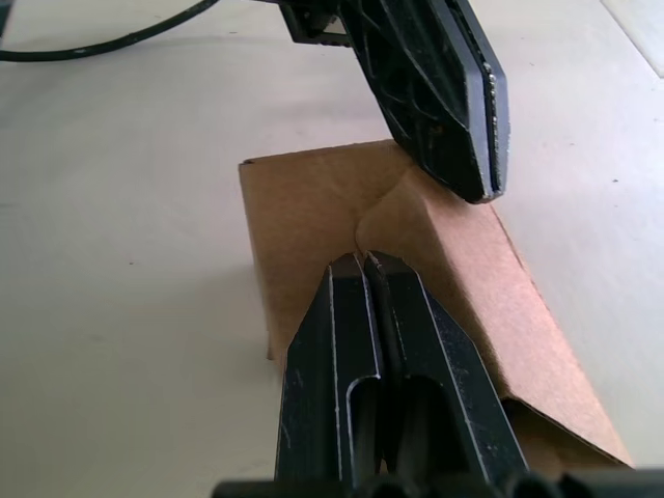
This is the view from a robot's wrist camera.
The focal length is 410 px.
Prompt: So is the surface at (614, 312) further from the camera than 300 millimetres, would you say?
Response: no

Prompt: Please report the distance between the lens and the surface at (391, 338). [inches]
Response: 2.6 inches

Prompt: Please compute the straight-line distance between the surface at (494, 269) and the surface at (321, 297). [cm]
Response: 4.7 centimetres

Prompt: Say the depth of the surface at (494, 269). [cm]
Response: 9.8 centimetres

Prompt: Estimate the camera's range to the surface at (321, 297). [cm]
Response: 7.6 centimetres

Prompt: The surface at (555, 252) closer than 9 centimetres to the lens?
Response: no

